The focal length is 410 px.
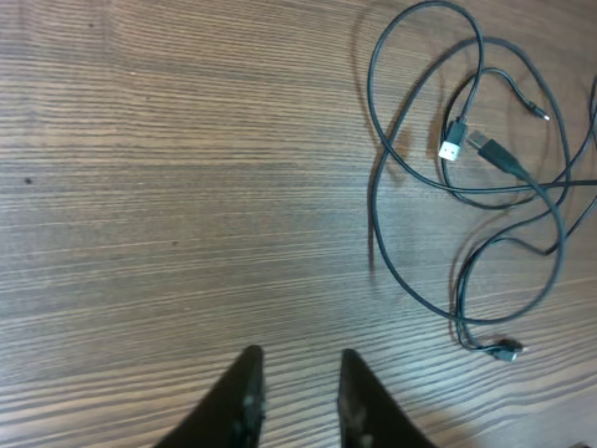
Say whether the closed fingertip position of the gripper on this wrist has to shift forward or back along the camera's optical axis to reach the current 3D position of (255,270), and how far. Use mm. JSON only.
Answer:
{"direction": "forward", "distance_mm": 176}

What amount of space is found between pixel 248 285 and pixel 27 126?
152 millimetres

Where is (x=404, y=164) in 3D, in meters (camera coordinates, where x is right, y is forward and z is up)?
(0.082, 0.311, 0.046)

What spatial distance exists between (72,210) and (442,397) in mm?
337

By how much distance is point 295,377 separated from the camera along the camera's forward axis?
0.966ft

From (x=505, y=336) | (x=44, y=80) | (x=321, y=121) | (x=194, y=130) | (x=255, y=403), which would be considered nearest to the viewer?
(x=255, y=403)

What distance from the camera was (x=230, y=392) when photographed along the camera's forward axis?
0.070 meters

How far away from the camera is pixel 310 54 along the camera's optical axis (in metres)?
0.269

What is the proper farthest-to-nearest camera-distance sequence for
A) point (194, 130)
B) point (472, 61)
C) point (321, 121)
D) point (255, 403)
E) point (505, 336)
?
point (505, 336)
point (472, 61)
point (321, 121)
point (194, 130)
point (255, 403)

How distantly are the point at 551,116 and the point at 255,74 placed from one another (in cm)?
30.2

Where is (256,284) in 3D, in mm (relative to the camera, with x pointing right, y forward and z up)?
(-28, 272, -41)

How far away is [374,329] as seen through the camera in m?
0.321

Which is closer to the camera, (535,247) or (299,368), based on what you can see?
(299,368)

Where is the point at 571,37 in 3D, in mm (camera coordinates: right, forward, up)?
(266, 384, 181)

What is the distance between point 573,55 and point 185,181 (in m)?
0.395

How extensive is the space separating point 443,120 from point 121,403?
0.307m

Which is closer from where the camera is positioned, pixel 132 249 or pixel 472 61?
pixel 132 249

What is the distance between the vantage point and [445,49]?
0.318m

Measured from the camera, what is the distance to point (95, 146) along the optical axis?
0.221 meters

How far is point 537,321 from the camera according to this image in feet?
1.363

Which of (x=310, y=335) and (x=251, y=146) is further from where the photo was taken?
(x=310, y=335)

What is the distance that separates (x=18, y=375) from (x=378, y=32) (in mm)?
311

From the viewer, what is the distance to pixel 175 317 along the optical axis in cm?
25.2

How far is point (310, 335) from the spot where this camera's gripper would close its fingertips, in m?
0.206

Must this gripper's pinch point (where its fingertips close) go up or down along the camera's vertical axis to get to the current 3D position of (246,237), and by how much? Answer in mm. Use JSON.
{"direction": "up", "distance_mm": 25}

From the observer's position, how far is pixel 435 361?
35.6cm

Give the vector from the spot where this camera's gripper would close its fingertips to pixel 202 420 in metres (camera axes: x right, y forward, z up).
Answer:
(-0.016, -0.034, 0.004)
